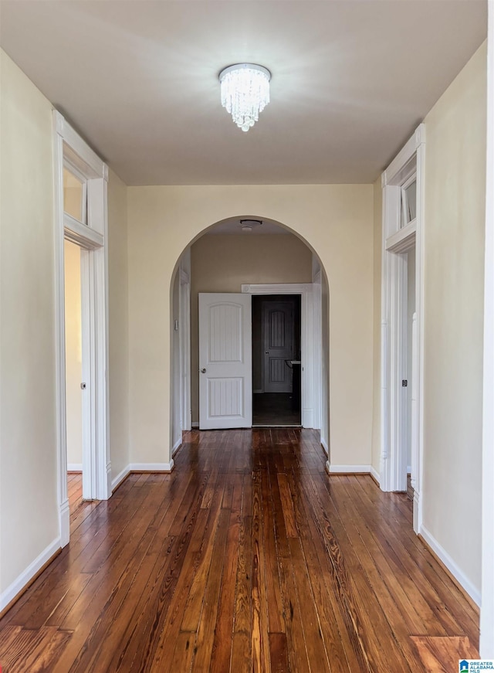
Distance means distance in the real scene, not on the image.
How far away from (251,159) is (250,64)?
1.31 metres

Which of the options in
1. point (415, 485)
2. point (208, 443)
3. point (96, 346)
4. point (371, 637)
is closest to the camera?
point (371, 637)

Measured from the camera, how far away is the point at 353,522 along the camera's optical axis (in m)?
3.27

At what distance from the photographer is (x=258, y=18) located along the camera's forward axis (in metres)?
2.04

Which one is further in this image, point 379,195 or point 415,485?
point 379,195

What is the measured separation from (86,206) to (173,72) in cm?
162

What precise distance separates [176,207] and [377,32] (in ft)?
8.74

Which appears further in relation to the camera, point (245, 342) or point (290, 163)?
point (245, 342)

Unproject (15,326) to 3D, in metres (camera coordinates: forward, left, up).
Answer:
(2.34, 1.21, 0.05)

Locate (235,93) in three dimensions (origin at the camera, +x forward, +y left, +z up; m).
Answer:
(2.40, 0.06, 1.31)

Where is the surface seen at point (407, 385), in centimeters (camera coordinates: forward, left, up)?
(418, -151, -46)

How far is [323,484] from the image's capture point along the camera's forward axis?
4.13 metres

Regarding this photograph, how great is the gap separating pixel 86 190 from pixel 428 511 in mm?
3552

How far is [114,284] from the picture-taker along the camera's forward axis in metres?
4.07

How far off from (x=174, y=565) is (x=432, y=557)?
1577mm

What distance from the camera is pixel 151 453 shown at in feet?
14.8

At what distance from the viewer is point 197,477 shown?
434 centimetres

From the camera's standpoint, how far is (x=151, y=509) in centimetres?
354

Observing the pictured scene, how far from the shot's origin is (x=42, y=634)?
2041mm

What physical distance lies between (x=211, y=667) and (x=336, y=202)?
3846mm

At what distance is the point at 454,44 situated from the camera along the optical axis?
2223 mm

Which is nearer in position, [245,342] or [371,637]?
[371,637]

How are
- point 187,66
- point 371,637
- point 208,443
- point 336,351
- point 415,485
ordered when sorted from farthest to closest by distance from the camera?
1. point 208,443
2. point 336,351
3. point 415,485
4. point 187,66
5. point 371,637
